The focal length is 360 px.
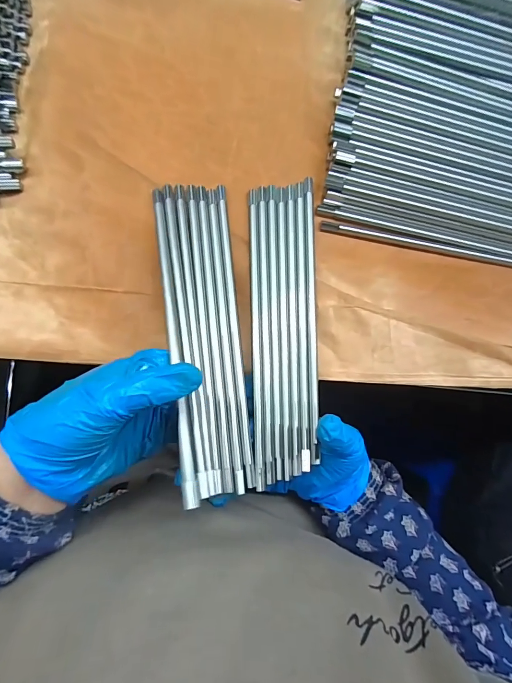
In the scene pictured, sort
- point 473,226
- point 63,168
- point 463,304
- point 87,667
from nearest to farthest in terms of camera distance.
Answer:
1. point 87,667
2. point 63,168
3. point 463,304
4. point 473,226

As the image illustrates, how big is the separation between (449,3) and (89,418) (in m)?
0.42

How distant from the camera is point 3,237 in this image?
26.8 centimetres

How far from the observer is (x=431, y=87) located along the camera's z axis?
32.0 centimetres

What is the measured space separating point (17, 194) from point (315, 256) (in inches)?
9.31

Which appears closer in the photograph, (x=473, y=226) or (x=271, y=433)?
(x=271, y=433)

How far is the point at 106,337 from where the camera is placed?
0.892ft

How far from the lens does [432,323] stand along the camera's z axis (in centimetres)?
30.0

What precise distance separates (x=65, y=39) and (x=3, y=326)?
9.14 inches

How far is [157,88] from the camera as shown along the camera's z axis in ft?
0.97

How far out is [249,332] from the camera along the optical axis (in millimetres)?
277

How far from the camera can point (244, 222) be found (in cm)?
29.7

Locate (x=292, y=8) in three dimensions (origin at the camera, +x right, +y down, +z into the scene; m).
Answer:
(0.032, -0.292, 0.313)

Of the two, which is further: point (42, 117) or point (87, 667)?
point (42, 117)

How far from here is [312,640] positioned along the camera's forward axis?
0.19 metres

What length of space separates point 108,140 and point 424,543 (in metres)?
0.42

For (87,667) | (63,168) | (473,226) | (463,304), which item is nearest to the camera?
(87,667)

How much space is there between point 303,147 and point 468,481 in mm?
531

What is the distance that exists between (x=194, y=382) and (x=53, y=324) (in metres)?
0.14

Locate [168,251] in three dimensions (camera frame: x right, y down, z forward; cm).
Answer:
(-6.7, -6.9, 27.1)

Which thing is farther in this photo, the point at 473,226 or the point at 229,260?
the point at 473,226

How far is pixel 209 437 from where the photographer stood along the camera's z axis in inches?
9.79

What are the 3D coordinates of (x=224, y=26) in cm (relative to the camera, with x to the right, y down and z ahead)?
(-2.7, -26.7, 30.3)
